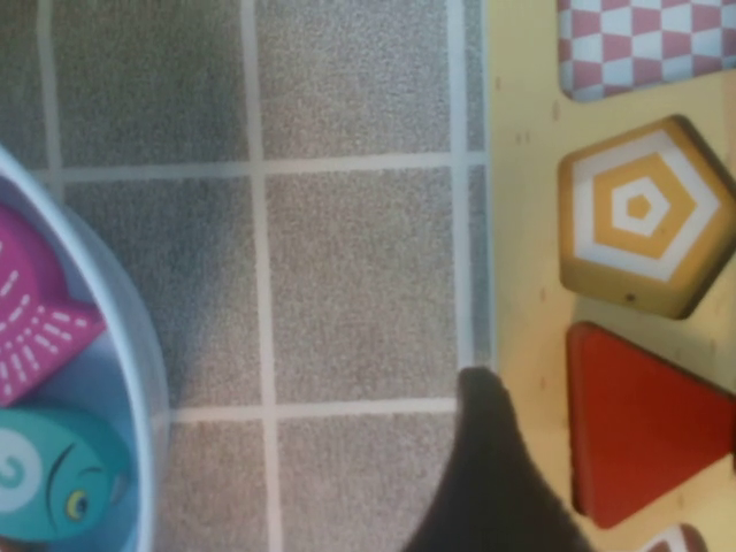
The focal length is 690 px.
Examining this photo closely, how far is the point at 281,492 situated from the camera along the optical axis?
5.56 inches

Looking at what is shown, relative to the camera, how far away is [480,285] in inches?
5.43

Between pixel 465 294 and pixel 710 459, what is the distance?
0.05 m

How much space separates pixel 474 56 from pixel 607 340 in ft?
0.20

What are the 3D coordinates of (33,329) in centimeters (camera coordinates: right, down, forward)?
(-5.8, 0.8, 12.5)

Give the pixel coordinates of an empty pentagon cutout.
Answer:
[644, 220]

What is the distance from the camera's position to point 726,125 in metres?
0.13

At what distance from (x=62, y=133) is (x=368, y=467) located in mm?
90

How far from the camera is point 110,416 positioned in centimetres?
13.6

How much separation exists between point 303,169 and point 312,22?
2.8 centimetres

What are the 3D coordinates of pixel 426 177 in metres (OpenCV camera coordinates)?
(0.013, -0.021, 0.137)

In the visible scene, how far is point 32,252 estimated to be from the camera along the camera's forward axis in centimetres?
12.7

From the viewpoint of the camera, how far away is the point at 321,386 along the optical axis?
140 millimetres

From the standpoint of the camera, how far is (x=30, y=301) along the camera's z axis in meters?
0.12

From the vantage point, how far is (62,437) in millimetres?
126
